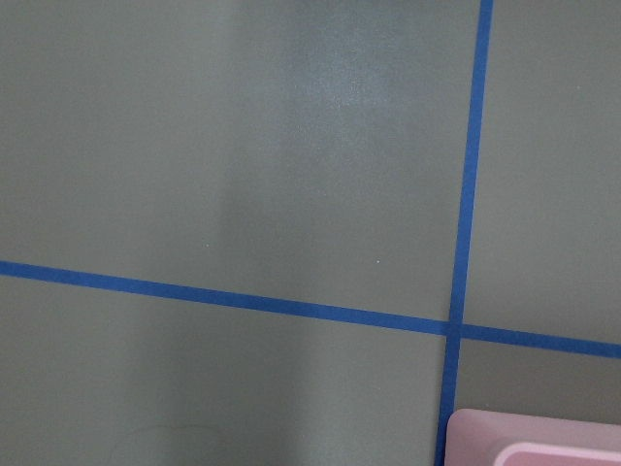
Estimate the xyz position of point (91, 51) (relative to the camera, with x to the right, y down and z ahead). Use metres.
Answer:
(-0.169, -0.138, 0.344)

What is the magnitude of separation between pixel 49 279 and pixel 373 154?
0.251 metres

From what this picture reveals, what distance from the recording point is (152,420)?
0.311 metres

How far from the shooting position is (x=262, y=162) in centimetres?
33.3

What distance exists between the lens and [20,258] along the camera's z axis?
32.5cm

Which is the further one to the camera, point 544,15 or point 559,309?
point 544,15

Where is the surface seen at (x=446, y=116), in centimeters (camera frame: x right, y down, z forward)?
(10.1, -8.6, 33.7)

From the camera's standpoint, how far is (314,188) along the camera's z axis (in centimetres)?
33.0

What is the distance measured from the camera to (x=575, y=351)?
1.037 ft

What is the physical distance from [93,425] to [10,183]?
0.611ft

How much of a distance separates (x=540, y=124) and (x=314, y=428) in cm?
27.6

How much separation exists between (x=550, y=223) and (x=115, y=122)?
1.084 feet

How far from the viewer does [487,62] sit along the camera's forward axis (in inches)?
13.45

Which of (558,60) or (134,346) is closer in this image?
(134,346)

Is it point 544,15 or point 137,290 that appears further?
point 544,15

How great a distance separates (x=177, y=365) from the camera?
1.036 ft

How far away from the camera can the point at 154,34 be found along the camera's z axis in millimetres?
346

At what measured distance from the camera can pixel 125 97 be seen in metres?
0.340

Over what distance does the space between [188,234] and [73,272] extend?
0.087m

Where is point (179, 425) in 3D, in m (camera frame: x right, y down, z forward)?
(-0.091, 0.135, 0.311)

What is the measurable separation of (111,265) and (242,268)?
0.095m
